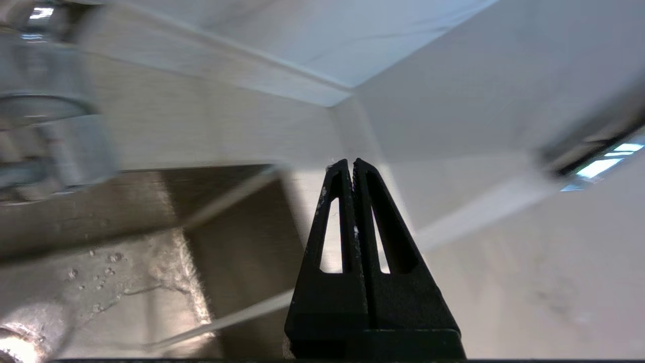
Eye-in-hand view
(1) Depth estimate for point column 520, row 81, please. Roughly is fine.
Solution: 40cm
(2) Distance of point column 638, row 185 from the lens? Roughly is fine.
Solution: 35cm
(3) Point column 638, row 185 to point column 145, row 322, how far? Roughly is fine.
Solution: 58cm
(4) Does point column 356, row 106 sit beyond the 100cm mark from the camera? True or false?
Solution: false
